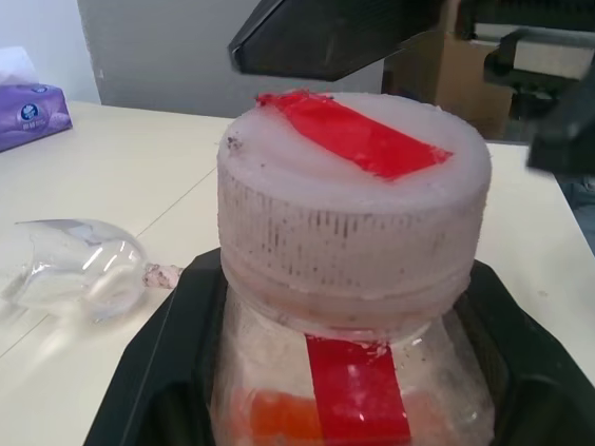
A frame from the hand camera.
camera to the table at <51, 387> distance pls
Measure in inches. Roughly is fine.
10 inches.

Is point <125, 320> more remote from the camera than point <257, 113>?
Yes.

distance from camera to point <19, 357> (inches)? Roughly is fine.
10 inches.

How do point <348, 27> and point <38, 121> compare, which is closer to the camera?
Point <348, 27>.

